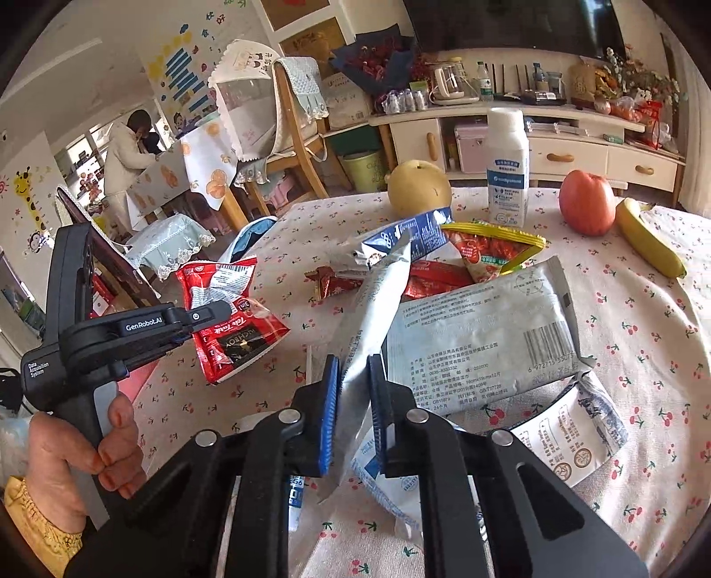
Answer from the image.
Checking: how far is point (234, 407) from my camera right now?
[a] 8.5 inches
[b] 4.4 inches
a
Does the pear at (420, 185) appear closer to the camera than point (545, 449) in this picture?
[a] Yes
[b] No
b
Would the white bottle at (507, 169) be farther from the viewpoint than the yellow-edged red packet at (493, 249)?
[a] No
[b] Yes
b
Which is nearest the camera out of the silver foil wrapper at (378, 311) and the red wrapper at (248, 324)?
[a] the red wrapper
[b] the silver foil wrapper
b
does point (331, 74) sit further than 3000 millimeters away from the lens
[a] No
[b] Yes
a
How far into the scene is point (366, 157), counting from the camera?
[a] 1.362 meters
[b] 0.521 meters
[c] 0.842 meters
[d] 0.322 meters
a
